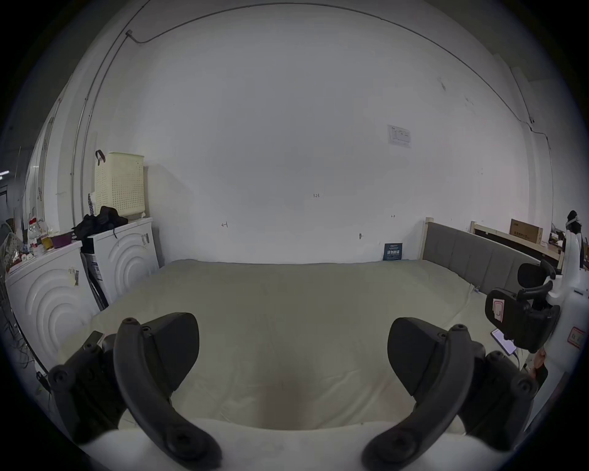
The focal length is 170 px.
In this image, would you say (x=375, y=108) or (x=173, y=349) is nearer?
(x=173, y=349)

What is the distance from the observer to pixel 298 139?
1.063 metres

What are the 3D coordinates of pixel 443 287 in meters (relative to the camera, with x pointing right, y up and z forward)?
(0.844, -0.290, 0.728)

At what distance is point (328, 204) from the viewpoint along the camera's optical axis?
1176 millimetres

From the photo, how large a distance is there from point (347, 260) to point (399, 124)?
1.185 meters

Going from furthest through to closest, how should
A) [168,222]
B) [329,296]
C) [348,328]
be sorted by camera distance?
[168,222]
[329,296]
[348,328]

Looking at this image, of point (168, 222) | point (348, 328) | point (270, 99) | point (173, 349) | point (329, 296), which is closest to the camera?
point (173, 349)

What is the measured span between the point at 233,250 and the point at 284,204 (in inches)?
19.82

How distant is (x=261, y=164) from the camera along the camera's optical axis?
1096 mm

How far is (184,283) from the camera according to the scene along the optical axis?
0.831m

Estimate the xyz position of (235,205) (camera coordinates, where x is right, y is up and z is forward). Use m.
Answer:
(-0.411, 0.215, 1.154)

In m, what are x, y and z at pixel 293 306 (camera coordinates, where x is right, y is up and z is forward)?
(-0.008, -0.303, 0.709)

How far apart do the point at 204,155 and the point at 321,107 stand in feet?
2.964

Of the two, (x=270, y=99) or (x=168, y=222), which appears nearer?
(x=270, y=99)

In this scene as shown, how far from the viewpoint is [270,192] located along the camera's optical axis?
45.04 inches

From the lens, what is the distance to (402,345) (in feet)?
0.218

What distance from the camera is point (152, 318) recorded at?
0.510 meters

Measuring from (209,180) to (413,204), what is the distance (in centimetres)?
158.3

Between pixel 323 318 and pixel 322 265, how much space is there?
22.35 inches

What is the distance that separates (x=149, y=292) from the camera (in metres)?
0.681

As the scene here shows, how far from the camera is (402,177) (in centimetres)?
114.2

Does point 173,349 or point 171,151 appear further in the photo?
point 171,151

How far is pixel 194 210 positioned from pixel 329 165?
1.017m
